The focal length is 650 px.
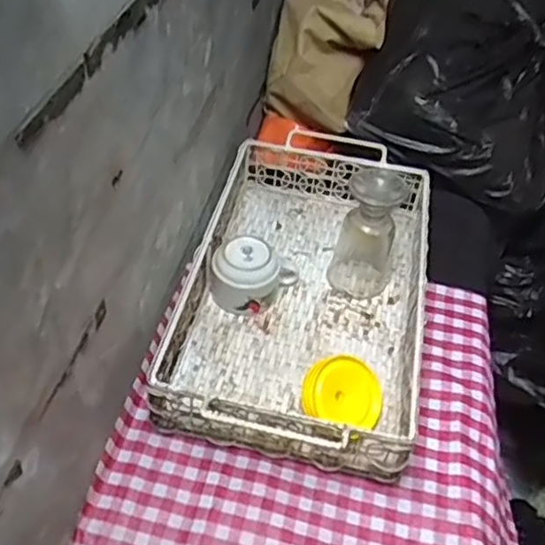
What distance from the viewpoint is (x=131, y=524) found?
0.591 m

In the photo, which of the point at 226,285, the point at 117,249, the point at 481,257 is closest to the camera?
the point at 117,249

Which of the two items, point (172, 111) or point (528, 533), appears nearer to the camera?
point (172, 111)

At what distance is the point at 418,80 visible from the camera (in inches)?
32.80

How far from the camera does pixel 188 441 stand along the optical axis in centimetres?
64.4

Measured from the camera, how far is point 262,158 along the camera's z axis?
0.861 meters

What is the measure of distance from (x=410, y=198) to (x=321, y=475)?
39.4cm

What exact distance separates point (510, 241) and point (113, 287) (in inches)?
24.96

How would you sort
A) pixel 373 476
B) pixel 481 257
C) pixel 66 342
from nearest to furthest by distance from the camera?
pixel 66 342 → pixel 373 476 → pixel 481 257

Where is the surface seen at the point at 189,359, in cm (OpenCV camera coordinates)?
(-9.1, 9.5, 71.2)

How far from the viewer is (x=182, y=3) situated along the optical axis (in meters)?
0.537

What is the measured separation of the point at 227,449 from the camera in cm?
64.0

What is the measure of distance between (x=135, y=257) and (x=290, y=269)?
9.30 inches

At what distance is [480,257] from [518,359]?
7.77 inches

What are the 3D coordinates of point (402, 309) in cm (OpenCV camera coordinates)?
(15.4, 4.3, 77.5)

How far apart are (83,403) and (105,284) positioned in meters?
0.099

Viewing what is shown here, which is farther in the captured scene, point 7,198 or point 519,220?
point 519,220

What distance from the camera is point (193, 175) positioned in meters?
0.703

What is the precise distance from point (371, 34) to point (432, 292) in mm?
364

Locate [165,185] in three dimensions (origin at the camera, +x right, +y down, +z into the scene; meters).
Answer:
(-0.101, -0.082, 0.608)

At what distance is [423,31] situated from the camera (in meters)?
0.868

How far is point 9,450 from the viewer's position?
420 mm

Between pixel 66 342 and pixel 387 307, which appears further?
pixel 387 307
